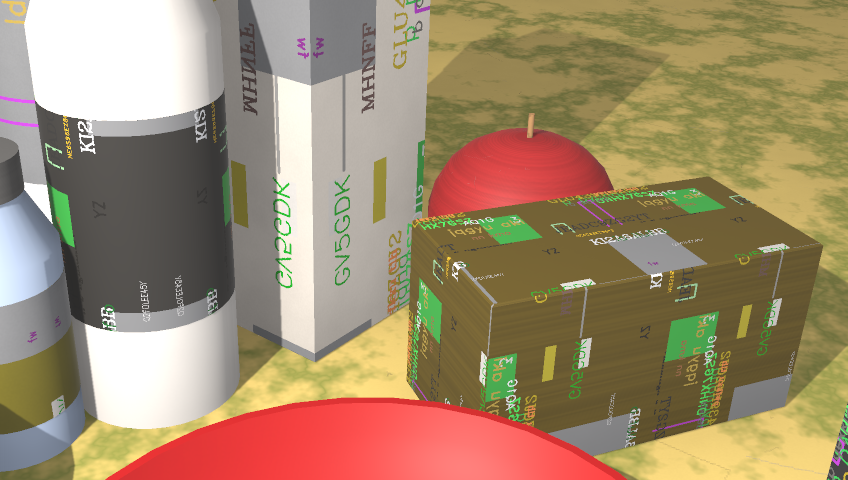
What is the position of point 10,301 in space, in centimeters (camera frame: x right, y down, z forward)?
(-12.7, 1.9, 30.6)

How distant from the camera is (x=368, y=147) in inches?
14.94

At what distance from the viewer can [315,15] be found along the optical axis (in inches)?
13.14

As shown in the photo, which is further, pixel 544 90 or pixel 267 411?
pixel 544 90

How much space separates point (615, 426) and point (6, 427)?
0.20 m

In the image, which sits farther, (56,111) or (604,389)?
(604,389)

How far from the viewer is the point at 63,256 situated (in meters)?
0.33

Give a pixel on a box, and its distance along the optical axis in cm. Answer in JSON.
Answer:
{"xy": [610, 311], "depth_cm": 32.1}

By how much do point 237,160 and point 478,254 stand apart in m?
0.11

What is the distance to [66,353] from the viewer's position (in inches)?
13.07

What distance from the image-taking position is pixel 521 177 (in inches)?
15.49

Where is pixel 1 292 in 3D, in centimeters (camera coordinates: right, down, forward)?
(-12.9, 1.6, 30.3)

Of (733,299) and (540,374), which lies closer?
(540,374)

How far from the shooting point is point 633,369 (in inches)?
13.24

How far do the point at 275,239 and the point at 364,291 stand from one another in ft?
0.15

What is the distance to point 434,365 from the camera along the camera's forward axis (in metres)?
0.35

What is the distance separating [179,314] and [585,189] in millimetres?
166

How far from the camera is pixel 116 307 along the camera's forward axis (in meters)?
0.33
